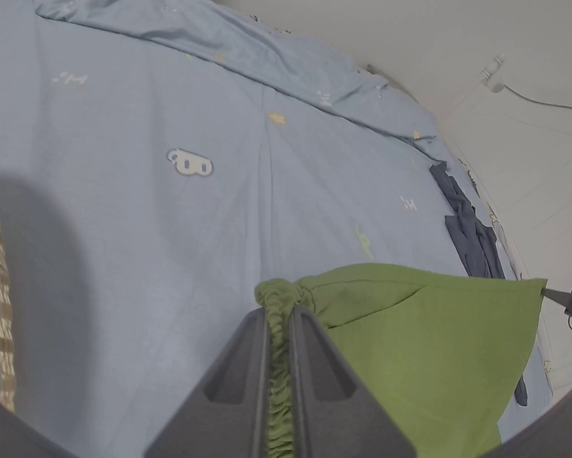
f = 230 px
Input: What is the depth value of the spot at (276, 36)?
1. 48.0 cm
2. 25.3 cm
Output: 1
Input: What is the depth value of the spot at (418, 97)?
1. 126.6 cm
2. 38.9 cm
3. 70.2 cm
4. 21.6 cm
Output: 1
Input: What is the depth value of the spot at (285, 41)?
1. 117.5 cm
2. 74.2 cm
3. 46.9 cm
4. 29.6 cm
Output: 3
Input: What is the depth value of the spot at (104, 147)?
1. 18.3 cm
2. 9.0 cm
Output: 1
